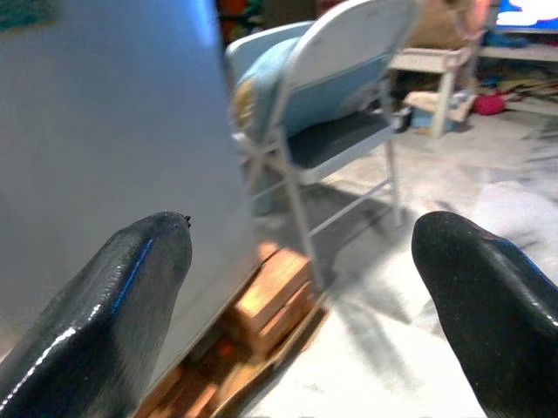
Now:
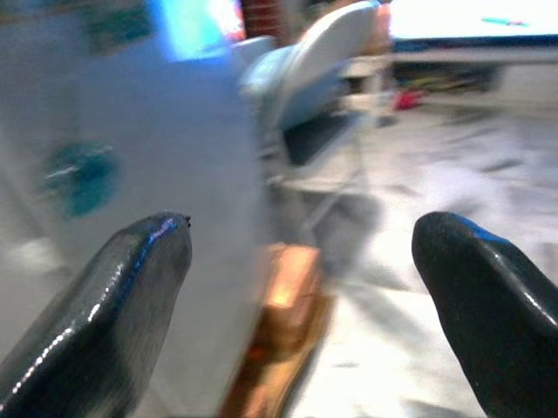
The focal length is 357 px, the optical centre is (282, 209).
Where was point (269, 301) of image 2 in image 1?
[239, 303]
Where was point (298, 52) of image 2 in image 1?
[302, 44]
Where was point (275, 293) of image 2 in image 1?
[247, 296]
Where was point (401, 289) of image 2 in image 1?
[401, 320]
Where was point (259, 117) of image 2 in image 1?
[258, 111]
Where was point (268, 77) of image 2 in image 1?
[269, 68]
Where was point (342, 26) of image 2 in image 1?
[360, 17]
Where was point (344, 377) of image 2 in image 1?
[305, 400]
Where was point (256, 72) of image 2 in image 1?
[260, 63]
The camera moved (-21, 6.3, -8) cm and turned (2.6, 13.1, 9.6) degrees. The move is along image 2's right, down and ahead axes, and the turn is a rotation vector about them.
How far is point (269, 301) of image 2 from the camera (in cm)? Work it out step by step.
Same point in image 1: (239, 303)
Lens distortion: small
Corrected for the turn = (239, 303) rotated by (-2.6, -13.1, -9.6) degrees = (171, 339)
Shift in x = 171 - 269 = -98 px
Pixels from centre = 171 - 282 = -111 px
Depth = (focal length · move right - pixels from centre · move ahead) / shift = (357 · (-21) - (-111) · (-8)) / (-98) = (-7497 - 888) / (-98) = -8385 / (-98) = 85.6 cm
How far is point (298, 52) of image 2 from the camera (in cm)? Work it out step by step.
Same point in image 1: (302, 44)
Lens distortion: small
Corrected for the turn = (302, 44) rotated by (-2.6, -13.1, -9.6) degrees = (194, 66)
Shift in x = 194 - 298 = -104 px
Pixels from centre = 194 - 282 = -88 px
Depth = (focal length · move right - pixels from centre · move ahead) / shift = (357 · (-21) - (-88) · (-8)) / (-104) = (-7497 - 704) / (-104) = -8201 / (-104) = 78.9 cm
